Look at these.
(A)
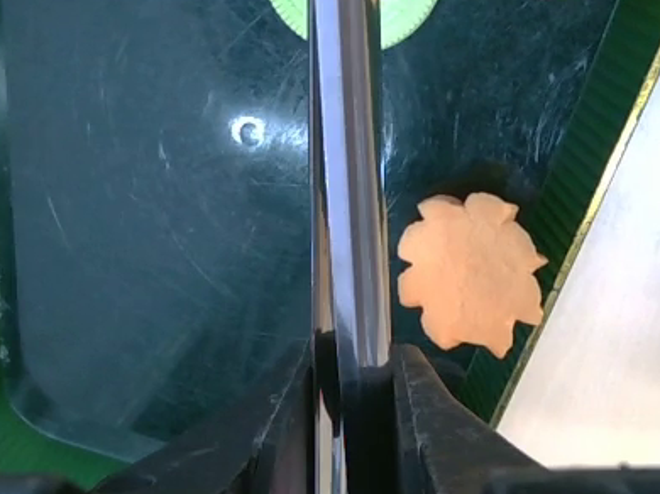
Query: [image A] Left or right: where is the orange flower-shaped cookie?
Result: right
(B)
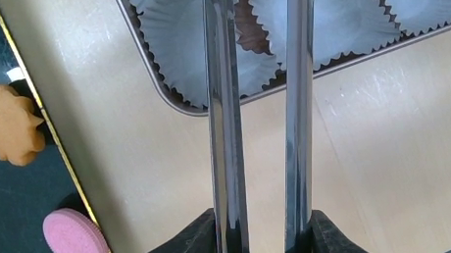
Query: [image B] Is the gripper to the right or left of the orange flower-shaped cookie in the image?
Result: right
